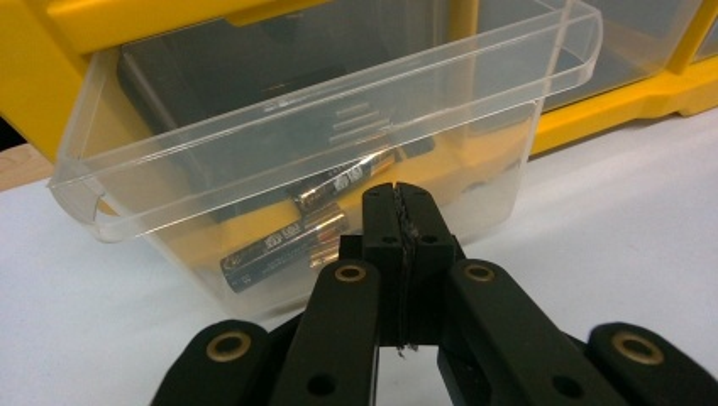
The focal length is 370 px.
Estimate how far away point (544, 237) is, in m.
0.162
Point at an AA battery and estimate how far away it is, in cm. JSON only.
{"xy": [248, 266], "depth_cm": 11.4}
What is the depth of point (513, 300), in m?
0.064
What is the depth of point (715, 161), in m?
0.176
